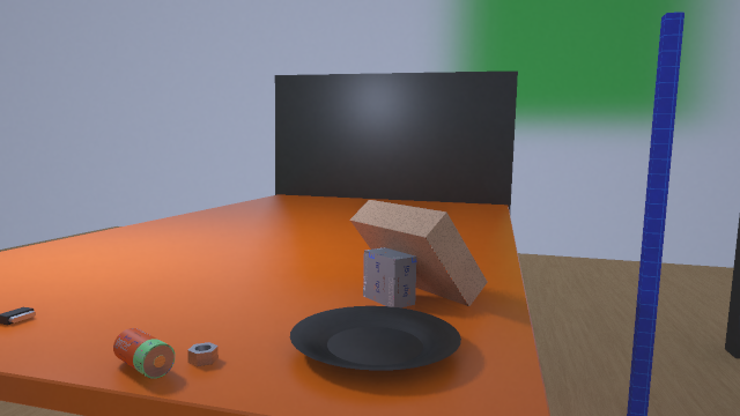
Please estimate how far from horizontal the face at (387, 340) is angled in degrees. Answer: Approx. 0 deg
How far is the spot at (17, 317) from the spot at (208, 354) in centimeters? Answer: Approx. 28.4 cm
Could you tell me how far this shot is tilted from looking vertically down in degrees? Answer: Approx. 83 deg
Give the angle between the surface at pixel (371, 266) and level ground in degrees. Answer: Approx. 90 deg
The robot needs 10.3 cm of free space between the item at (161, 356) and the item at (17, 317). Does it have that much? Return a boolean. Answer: True
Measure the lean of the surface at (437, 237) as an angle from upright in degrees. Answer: Approx. 0 deg
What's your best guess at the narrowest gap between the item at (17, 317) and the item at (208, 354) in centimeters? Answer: Approx. 25.8 cm
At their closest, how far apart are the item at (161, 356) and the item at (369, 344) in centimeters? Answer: Approx. 11.3 cm
